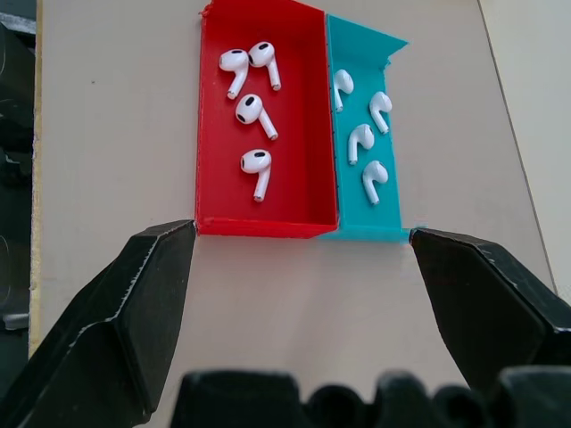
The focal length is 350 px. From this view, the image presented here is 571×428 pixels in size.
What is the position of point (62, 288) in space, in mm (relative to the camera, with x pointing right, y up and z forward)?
(-103, -36, 166)

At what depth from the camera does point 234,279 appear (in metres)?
0.200

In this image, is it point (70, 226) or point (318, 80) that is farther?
point (318, 80)

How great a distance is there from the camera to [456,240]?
0.080 metres

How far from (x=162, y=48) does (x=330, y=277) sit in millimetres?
180

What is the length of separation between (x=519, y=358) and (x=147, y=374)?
68mm

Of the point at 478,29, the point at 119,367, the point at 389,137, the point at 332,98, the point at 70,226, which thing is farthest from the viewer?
the point at 478,29

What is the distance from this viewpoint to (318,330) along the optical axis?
0.700 feet

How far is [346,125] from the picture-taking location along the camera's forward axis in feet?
0.867

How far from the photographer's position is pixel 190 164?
20.8 centimetres

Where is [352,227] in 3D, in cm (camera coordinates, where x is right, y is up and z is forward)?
(4.3, -0.9, 20.8)

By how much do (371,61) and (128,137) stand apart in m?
0.201

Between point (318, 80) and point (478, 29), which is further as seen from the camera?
point (478, 29)

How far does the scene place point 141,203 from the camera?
0.191m

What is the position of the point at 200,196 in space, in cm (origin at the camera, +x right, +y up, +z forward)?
(-4.5, 0.9, 20.0)

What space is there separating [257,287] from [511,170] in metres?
0.289

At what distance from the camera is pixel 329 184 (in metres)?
0.212

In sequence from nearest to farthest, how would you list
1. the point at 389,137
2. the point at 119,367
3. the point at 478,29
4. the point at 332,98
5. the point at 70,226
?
the point at 119,367
the point at 70,226
the point at 332,98
the point at 389,137
the point at 478,29

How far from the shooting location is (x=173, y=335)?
0.082 meters

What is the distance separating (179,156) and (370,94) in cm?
16.4

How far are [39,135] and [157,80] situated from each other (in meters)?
0.072

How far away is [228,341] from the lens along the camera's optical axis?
189mm

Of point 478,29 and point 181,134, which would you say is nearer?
point 181,134
